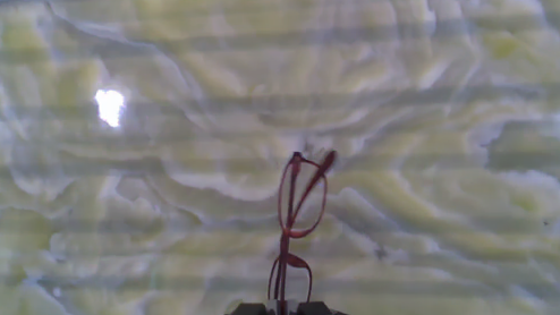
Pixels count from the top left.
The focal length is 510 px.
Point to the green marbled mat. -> (469, 230)
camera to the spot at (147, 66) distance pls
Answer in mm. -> approximately 347 millimeters
